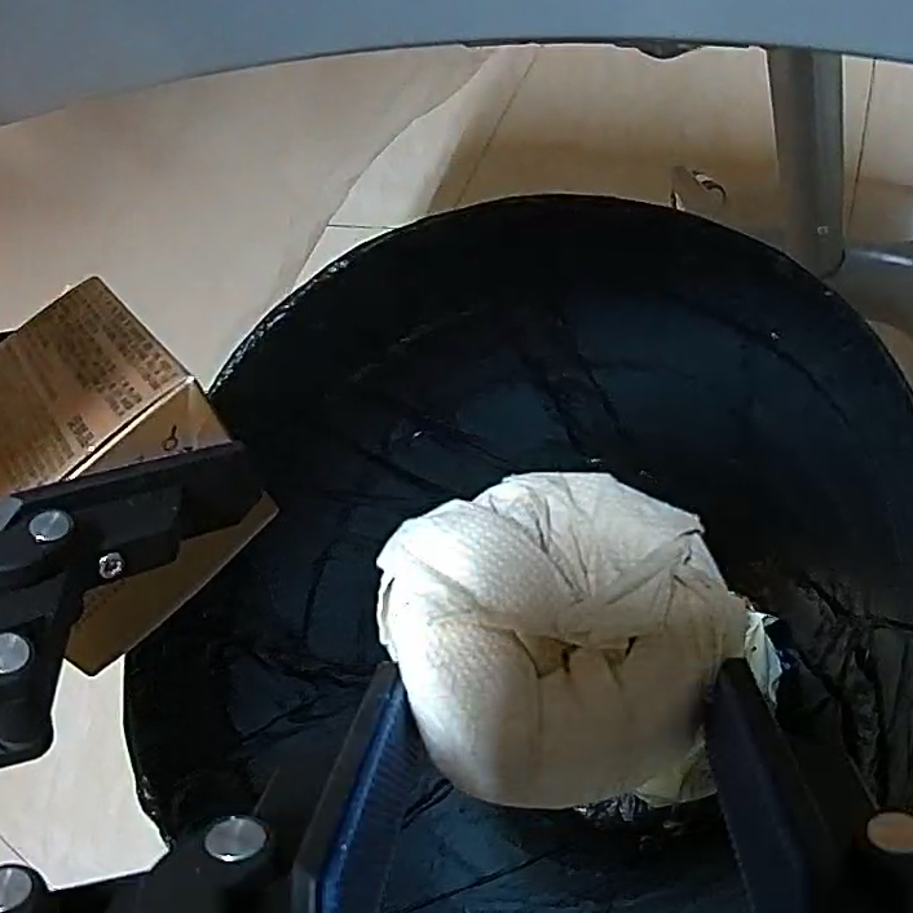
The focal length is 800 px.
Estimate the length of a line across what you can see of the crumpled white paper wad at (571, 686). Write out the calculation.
Physical size: about 5.3 cm
Edge pixels: (566, 473), (575, 807)
Apparent size = sqrt((575 - 566)^2 + (807 - 473)^2) = 334 px
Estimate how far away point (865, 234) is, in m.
0.949
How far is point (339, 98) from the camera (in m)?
0.588
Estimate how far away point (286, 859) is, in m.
0.073
